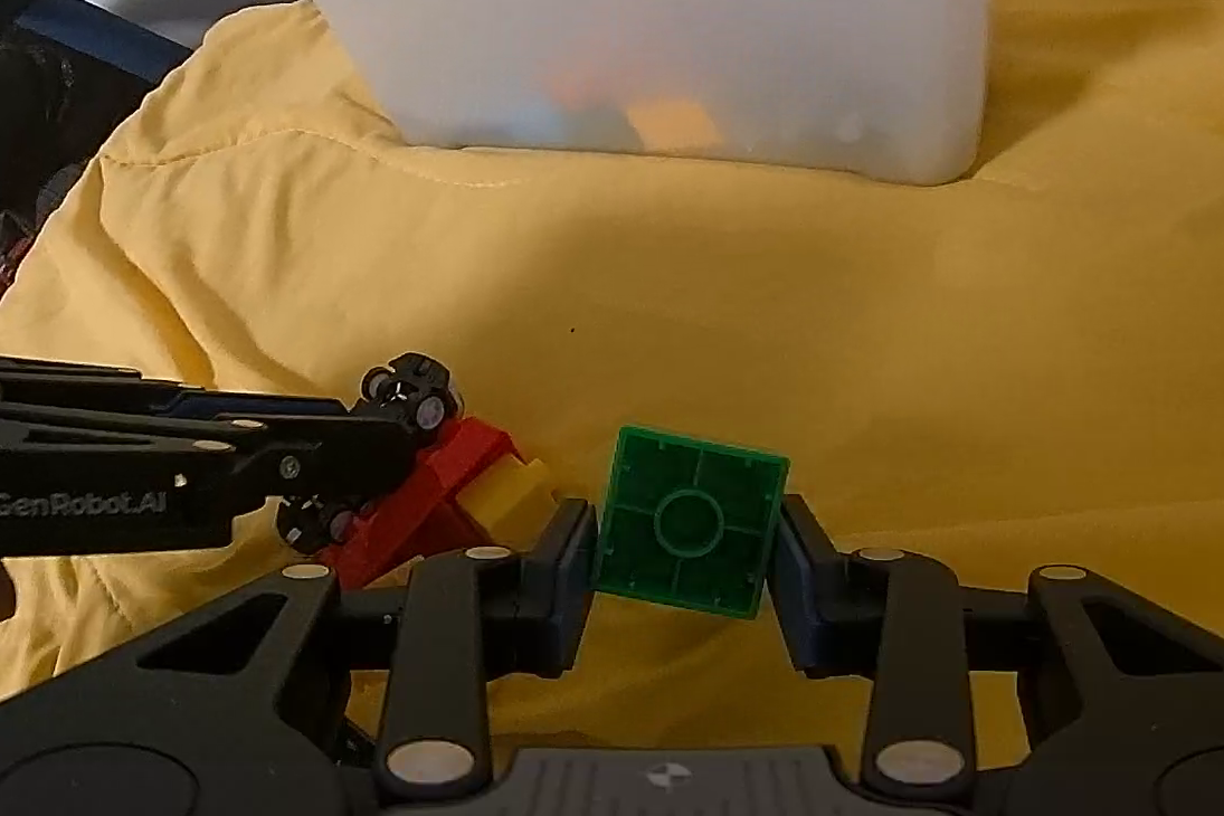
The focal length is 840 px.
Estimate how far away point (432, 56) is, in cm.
29.0
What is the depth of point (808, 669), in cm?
9.9
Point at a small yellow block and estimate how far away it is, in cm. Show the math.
Pixel: (508, 499)
Edge pixels: (482, 531), (546, 466)
Apparent span = sqrt((546 - 482)**2 + (531 - 466)**2) = 91 px
Physical span ~ 2.3 cm
Depth = focal length * physical span / apparent span = 840 * 2.3 / 91 = 21.2 cm
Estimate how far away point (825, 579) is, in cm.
10.4
